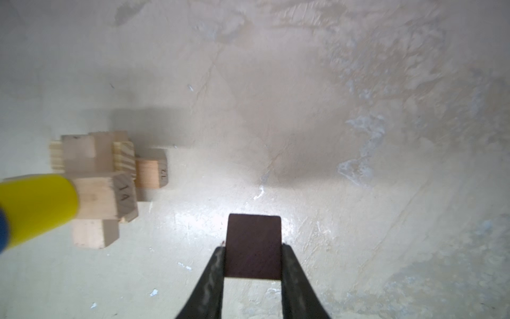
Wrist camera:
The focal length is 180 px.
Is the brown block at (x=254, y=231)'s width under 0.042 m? yes
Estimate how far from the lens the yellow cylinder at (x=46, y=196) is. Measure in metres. 0.093 m
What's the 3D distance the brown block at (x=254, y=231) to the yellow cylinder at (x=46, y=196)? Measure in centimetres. 10.9 cm
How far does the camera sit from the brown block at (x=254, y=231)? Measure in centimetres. 9.6 cm
